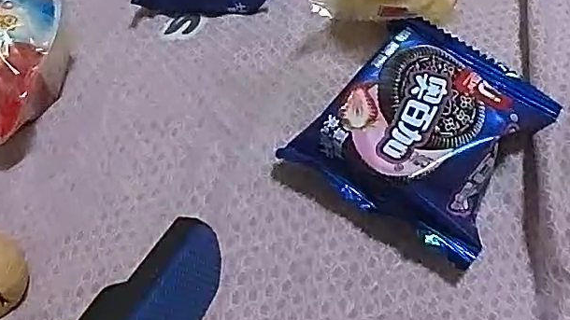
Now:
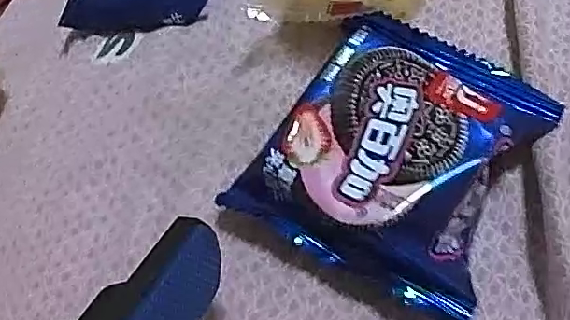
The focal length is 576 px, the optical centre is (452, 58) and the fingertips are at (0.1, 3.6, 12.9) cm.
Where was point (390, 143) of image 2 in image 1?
[424, 118]
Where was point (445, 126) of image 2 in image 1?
[467, 109]
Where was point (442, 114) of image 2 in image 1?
[465, 100]
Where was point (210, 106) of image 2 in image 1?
[270, 82]
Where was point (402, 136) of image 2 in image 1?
[433, 114]
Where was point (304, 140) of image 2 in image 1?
[355, 110]
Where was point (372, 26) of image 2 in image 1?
[414, 28]
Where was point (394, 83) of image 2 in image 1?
[429, 73]
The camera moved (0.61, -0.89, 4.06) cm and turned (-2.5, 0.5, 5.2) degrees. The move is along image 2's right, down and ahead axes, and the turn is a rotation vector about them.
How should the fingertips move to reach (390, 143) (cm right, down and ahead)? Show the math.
In image 1: (424, 118)
Lens distortion: small
With the camera's turn undone = (424, 118) rotated by (2.5, -0.5, -5.2) degrees = (423, 95)
Shift in y = 95 - 143 = -48 px
Pixels from centre = 95 - 58 = 37 px
Depth = (focal length * move down - pixels from centre * move ahead) / shift = (576 * (-0.89) - 37 * 4.06) / (-48) = (-512.64 - 150.22) / (-48) = -662.86 / (-48) = 13.8 cm
Right of the camera = (x - centre x) * depth / focal length = (390 - 452) * 13.8 / 576 = -1.5 cm
Down from the camera = (y - centre y) * depth / focal length = (143 - 58) * 13.8 / 576 = 2.0 cm
Offset = (right, down, depth) - fingertips = (-1.5, 2.0, 13.8) - (0.1, 3.6, 12.9) = (-1.6, -1.6, 0.9) cm
Between the fingers? maybe
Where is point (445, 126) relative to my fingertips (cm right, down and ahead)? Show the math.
In image 1: (467, 109)
Lens distortion: small
With the camera's turn undone = (467, 109) rotated by (2.5, -0.5, -5.2) degrees = (465, 82)
Shift in y = 82 - 126 = -44 px
Pixels from centre = 82 - 58 = 24 px
Depth = (focal length * move down - pixels from centre * move ahead) / shift = (576 * (-0.89) - 24 * 4.06) / (-44) = (-512.64 - 97.44) / (-44) = -610.08 / (-44) = 13.9 cm
Right of the camera = (x - centre x) * depth / focal length = (445 - 452) * 13.9 / 576 = -0.2 cm
Down from the camera = (y - centre y) * depth / focal length = (126 - 58) * 13.9 / 576 = 1.6 cm
Offset = (right, down, depth) - fingertips = (-0.2, 1.6, 13.9) - (0.1, 3.6, 12.9) = (-0.3, -2.0, 1.0) cm
Between the fingers? maybe
